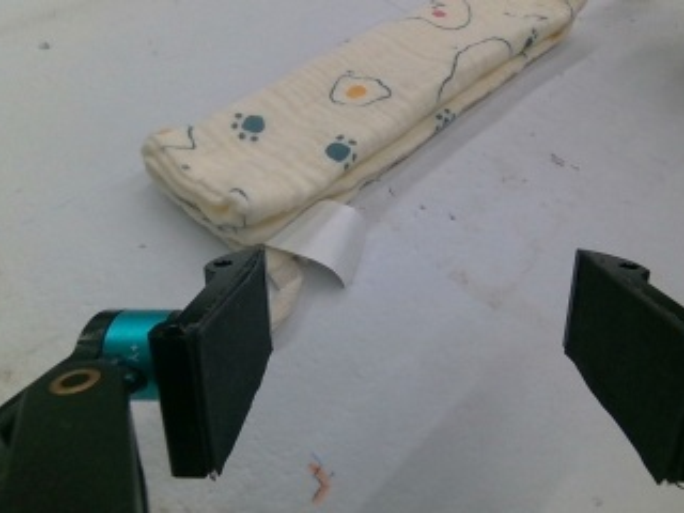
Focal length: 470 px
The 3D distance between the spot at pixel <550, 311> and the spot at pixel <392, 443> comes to 8 centimetres.
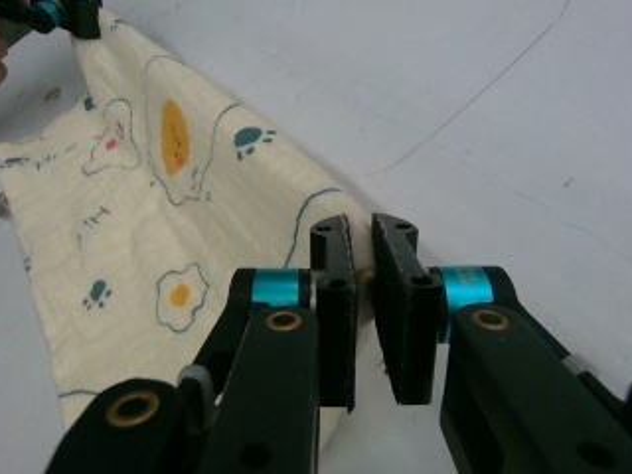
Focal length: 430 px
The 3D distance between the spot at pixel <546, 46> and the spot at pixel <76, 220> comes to 25 centimetres.
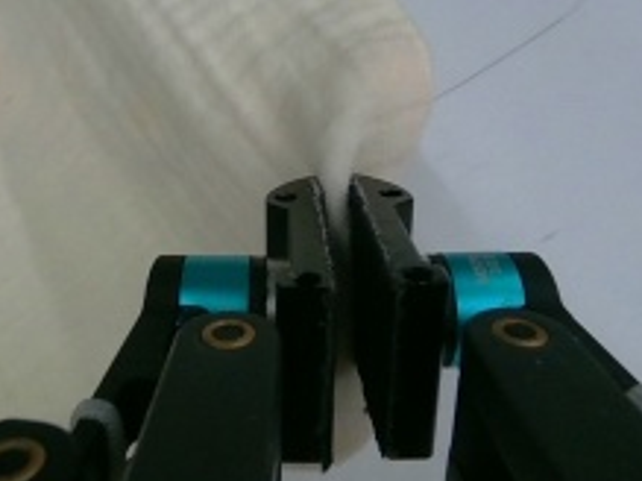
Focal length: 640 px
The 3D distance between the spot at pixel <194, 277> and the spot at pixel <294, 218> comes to 2 centimetres.
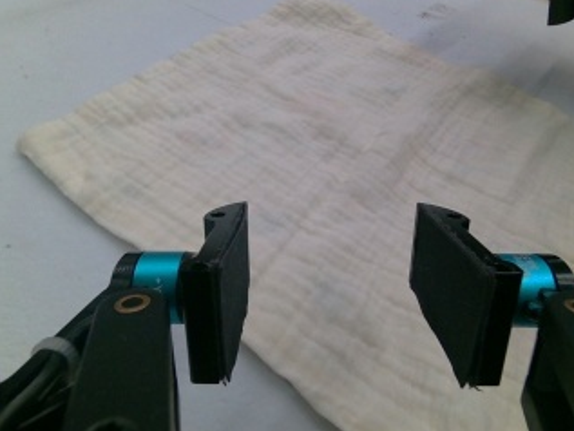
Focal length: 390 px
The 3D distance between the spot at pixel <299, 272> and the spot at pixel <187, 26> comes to 25 centimetres.
